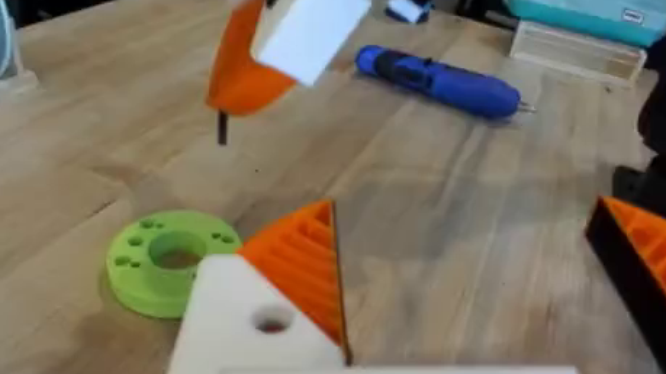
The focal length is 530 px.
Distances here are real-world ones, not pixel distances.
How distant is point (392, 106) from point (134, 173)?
308 mm

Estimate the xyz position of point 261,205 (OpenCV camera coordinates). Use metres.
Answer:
(-0.060, 0.015, 0.447)

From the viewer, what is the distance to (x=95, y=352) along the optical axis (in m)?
0.32

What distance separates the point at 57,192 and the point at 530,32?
0.68 metres

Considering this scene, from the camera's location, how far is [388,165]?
52.2 centimetres

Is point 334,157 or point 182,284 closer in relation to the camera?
point 182,284

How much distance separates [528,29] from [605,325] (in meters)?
0.54

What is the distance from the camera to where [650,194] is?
44.7cm

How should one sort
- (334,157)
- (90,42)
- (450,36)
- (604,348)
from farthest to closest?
(450,36) > (90,42) > (334,157) > (604,348)

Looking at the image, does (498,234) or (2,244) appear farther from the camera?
(498,234)

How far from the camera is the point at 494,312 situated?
0.38 meters

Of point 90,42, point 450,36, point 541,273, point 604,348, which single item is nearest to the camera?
point 604,348

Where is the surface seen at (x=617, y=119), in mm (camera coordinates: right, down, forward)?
(376, -89, 690)

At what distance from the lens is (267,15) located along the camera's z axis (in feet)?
0.81

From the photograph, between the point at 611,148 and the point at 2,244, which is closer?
the point at 2,244

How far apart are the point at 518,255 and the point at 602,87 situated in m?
0.46

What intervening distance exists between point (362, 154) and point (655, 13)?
49.7 cm

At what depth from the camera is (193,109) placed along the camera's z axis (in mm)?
557

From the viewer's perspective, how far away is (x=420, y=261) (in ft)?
1.37

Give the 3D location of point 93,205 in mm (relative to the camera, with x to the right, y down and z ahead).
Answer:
(-187, 14, 418)

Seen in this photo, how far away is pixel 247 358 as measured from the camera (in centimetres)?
12.5

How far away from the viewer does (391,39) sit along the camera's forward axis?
2.658 feet

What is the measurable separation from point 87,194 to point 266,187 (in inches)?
5.63
